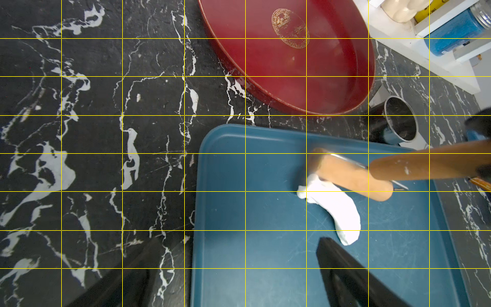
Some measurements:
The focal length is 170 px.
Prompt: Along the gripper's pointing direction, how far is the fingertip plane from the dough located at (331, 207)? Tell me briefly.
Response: About 0.083 m.

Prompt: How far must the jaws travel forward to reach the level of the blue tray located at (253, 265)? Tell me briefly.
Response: Around 0.038 m to go.

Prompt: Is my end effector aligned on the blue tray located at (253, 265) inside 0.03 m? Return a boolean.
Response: false

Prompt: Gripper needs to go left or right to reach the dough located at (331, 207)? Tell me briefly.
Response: Right!

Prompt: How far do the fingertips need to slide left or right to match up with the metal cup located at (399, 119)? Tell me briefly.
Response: About 0.259 m right, I think.

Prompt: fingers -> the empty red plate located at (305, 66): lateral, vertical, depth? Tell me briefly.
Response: It needs 0.100 m right, 0.076 m up and 0.226 m forward.

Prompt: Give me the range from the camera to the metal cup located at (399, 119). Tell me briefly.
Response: I'd say 0.279 m.

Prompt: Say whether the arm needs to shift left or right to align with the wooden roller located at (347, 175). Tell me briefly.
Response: It's right for the wooden roller located at (347, 175).

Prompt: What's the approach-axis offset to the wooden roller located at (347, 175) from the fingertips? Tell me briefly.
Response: Something like 0.093 m.

